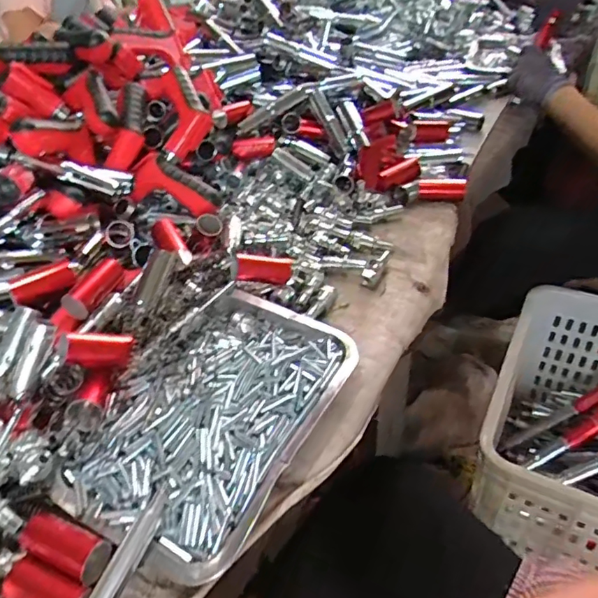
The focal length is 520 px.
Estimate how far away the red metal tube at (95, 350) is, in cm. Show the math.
Edge pixels: (65, 349), (131, 351)
Real size ~ 5.9 cm
Size in the image = sqrt((131 - 65)**2 + (351 - 349)**2) = 66 px
Depth = focal length * real size / size in the image = 520 * 5.9 / 66 = 46.5 cm
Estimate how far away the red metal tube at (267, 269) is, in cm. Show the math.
Edge pixels: (237, 267), (292, 273)
Real size ~ 6.0 cm
Size in the image = sqrt((292 - 237)**2 + (273 - 267)**2) = 55 px
Depth = focal length * real size / size in the image = 520 * 6.0 / 55 = 56.7 cm
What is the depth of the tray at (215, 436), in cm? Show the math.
Edge pixels: (310, 318), (152, 572)
Real size ~ 26.5 cm
Size in the image = sqrt((310 - 152)**2 + (572 - 318)**2) = 299 px
Depth = focal length * real size / size in the image = 520 * 26.5 / 299 = 46.1 cm
